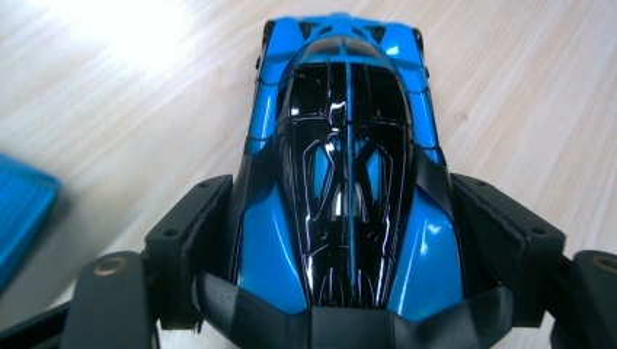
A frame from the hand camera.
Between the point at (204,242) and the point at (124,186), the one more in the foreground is the point at (204,242).
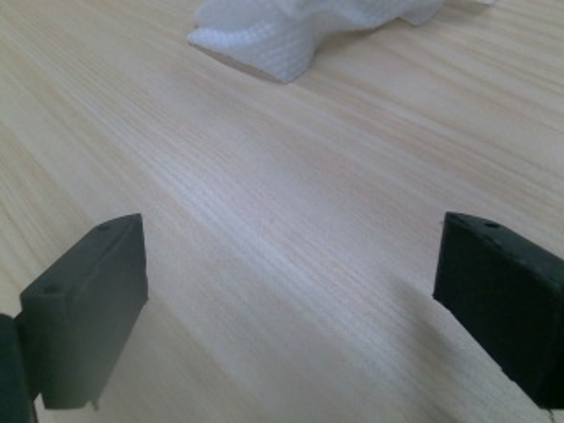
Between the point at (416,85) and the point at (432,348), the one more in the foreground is the point at (432,348).
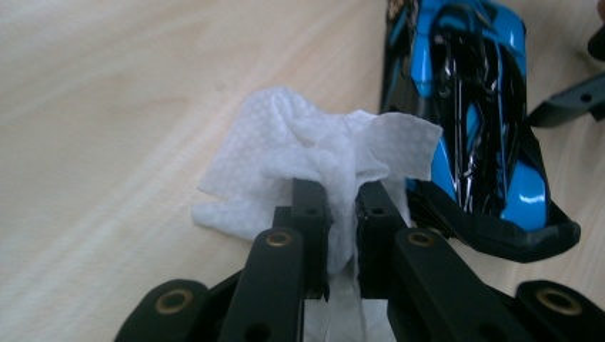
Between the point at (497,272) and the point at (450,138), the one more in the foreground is the point at (450,138).
